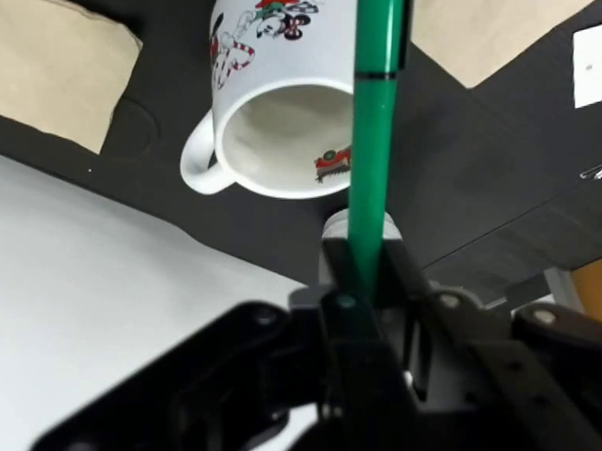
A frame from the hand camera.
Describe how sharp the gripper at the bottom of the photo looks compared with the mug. The gripper is blurry and out of focus, while the mug looks sharper.
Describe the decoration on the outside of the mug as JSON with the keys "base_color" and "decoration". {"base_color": "white", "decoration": "cartoon mouse characters with red and green details"}
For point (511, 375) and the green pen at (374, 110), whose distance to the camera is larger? the green pen at (374, 110)
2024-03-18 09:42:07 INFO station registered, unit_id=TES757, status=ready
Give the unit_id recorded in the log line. TES757
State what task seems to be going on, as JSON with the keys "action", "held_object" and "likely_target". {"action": "holding a pen-like object near a mug, perhaps to place it inside", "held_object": "green pen-like stick", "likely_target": "white mug"}
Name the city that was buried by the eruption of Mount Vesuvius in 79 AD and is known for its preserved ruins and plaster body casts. The city was Pompeii.
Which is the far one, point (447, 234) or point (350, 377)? point (447, 234)
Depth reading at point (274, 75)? 26.2 cm
